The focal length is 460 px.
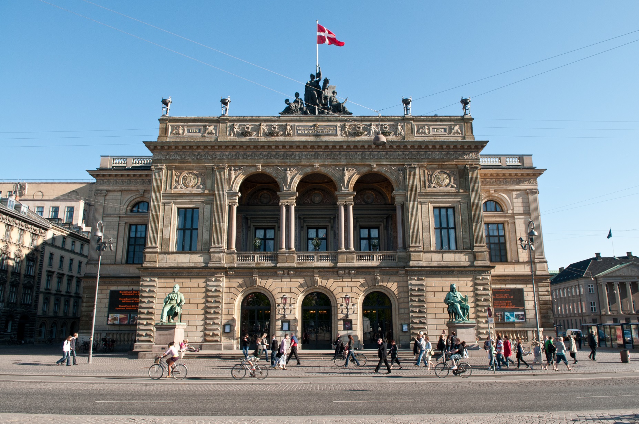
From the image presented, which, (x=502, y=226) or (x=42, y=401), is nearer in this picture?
(x=42, y=401)

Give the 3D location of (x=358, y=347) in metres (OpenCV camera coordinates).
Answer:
(2.71, 9.42, 31.92)

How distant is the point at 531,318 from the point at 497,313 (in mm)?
2693

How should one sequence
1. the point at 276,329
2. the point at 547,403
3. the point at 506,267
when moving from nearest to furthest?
the point at 547,403, the point at 276,329, the point at 506,267

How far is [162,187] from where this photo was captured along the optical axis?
34.4 metres

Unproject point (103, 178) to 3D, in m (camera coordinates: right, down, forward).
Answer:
(-18.71, -2.94, 39.78)

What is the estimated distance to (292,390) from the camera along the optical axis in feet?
52.0

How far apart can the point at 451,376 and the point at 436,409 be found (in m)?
8.90

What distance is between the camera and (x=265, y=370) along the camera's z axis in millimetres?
22484

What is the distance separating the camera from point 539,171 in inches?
1566

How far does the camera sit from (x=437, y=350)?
3077 cm

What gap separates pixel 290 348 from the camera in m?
28.7

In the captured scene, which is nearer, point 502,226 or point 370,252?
point 370,252

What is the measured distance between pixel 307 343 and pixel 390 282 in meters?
7.42

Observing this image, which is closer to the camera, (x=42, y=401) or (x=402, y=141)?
(x=42, y=401)

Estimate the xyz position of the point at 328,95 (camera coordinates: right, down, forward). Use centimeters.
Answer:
(71, -960, 3784)

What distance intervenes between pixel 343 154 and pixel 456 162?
28.4 ft

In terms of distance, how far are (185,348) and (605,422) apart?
2310 centimetres

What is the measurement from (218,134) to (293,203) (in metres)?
7.97

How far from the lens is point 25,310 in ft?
176

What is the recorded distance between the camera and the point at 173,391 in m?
15.6

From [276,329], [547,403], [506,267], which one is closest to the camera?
[547,403]

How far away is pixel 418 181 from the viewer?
34625 millimetres
